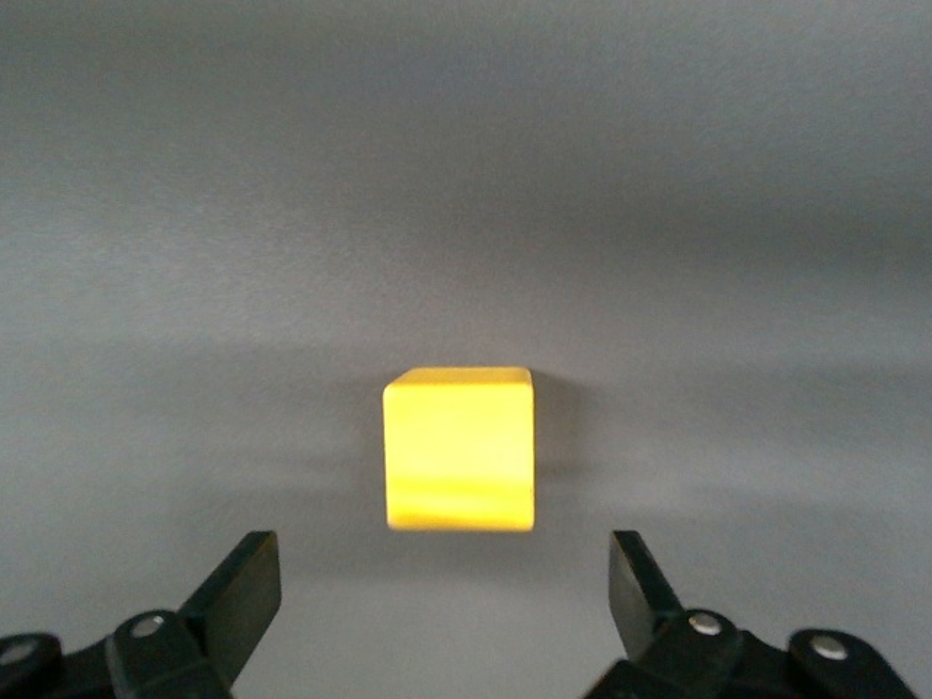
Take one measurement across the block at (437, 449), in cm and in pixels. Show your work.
Physical size ≈ 5.0 cm
Endpoints: (385, 449), (533, 449)
Size in pixels = 533 - 385 = 148 px
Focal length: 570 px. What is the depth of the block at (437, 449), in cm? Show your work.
Depth = focal length · physical size / size in pixels = 570 · 5.0 / 148 = 19.3 cm
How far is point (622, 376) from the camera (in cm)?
22.9
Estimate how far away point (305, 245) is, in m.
0.230
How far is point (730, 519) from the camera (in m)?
0.232
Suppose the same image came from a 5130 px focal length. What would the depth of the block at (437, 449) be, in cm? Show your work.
Depth = focal length · physical size / size in pixels = 5130 · 5.0 / 148 = 173.3 cm
